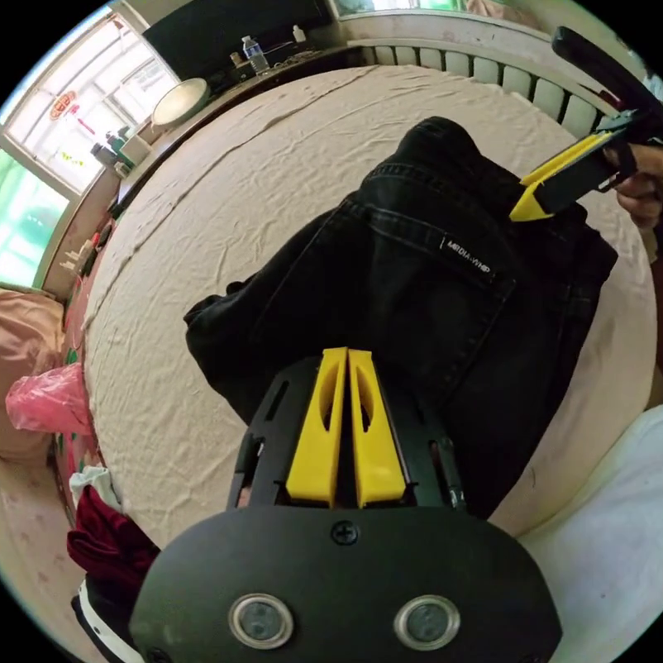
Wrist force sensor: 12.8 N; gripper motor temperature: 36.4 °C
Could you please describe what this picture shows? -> A fisheye view shows two grippers with yellow tips, one of them held by a hand, over a dark garment lying on a beige cloth-covered surface in a room with windows.
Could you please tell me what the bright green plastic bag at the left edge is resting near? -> The plastic bag at the left edge is actually pink, not green, and it is beside the beige-covered surface.
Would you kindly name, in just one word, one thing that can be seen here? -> Bottle
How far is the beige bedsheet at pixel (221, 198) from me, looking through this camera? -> I'd estimate 41.4 centimeters.
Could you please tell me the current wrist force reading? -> The wrist force sensor reads 12.8 N.
